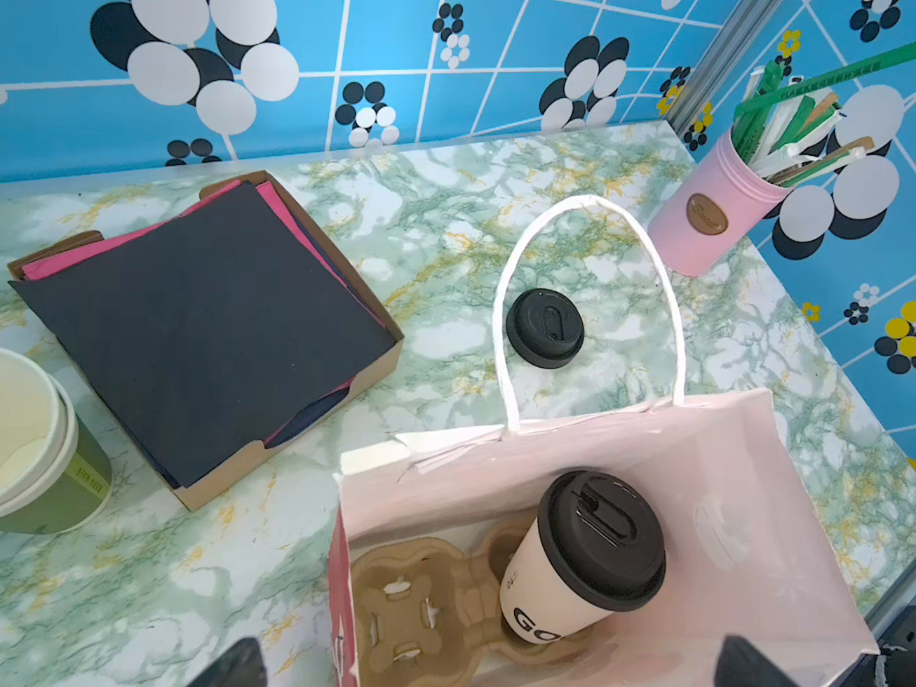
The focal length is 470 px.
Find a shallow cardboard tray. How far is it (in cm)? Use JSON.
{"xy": [232, 472], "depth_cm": 36.4}
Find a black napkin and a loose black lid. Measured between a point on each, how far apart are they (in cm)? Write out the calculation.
Black napkin: at (209, 330), depth: about 37.8 cm
Loose black lid: at (543, 330), depth: about 48.9 cm
Offset in the image plane: about 28.4 cm
Depth offset = 48.9 - 37.8 = 11.1 cm
Total distance = sqrt(offset in the image plane^2 + depth offset^2) = sqrt(28.4^2 + 11.1^2) = 30.5 cm
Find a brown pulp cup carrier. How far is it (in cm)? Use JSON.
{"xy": [403, 627], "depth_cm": 33.2}
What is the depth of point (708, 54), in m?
0.710
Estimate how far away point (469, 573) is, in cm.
35.3
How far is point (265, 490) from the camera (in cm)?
39.3
